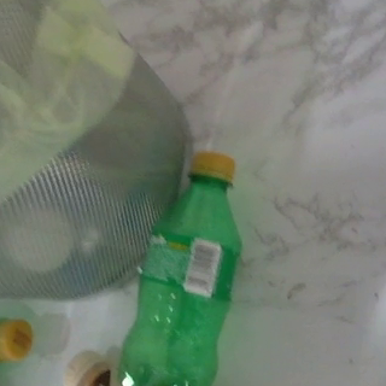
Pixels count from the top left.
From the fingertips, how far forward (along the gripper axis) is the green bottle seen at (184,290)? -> 6 inches
